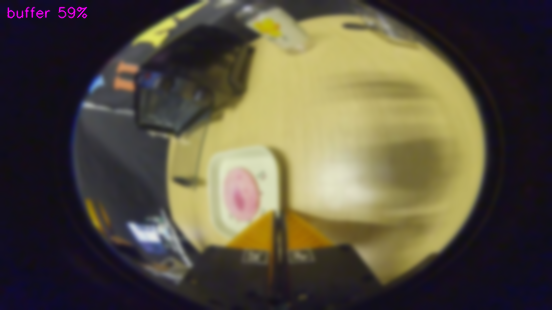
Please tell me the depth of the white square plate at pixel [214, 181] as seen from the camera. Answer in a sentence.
The range from the camera to the white square plate at pixel [214, 181] is 22.1 centimetres.
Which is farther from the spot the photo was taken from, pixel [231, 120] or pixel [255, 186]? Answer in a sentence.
Checking pixel [231, 120] against pixel [255, 186], the farther from the camera turns out to be pixel [231, 120].
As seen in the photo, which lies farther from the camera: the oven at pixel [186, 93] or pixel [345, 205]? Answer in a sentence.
Seen from the camera, of the oven at pixel [186, 93] and pixel [345, 205] the further one is the oven at pixel [186, 93].
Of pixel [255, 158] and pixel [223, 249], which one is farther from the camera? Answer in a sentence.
Ranking pixel [223, 249] and pixel [255, 158] by depth, the farther comes out as pixel [255, 158].
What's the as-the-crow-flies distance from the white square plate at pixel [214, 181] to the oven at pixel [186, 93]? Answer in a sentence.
Going straight from the white square plate at pixel [214, 181] to the oven at pixel [186, 93] covers 17.9 centimetres.
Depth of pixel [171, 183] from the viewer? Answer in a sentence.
As far as I can tell, pixel [171, 183] is 54.5 centimetres from the camera.
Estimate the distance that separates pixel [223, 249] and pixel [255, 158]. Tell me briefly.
Straight-line distance, pixel [223, 249] to pixel [255, 158]: 13.7 centimetres.
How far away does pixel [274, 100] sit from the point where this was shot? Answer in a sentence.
The estimated depth of pixel [274, 100] from the camera is 18.8 centimetres.
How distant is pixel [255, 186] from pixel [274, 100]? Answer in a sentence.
Pixel [274, 100] and pixel [255, 186] are 14.0 centimetres apart.
